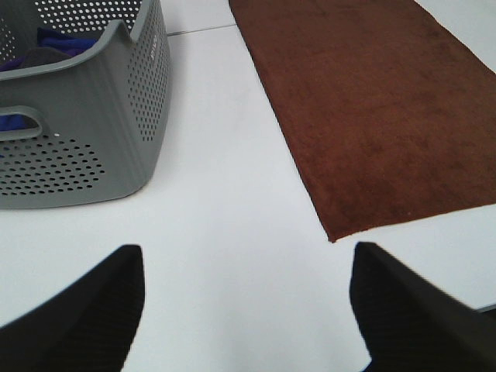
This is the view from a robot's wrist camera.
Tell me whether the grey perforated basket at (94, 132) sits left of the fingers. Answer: Yes
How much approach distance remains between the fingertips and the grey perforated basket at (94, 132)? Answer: The grey perforated basket at (94, 132): 25.5 cm.
